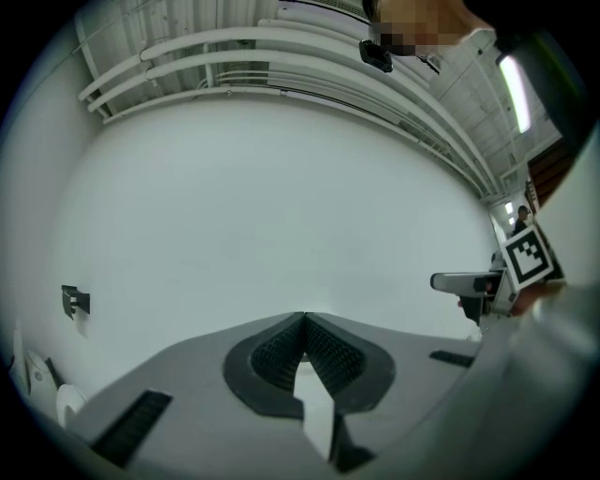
true distance the spot at 310,196 to the spot at 362,175: 14.1 inches
the spot at 219,118 distance from lens: 25.2 inches
camera-to-spot at 362,175 distance: 27.4 inches
